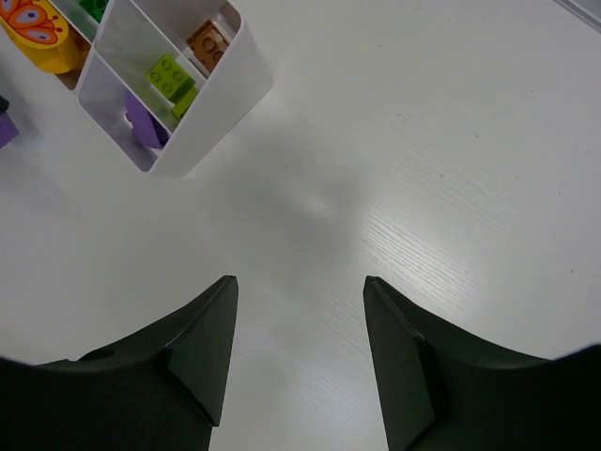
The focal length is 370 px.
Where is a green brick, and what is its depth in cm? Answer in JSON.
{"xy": [167, 77], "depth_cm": 35.7}
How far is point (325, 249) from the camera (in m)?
0.380
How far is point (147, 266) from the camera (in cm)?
39.7
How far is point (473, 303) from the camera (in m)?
0.372
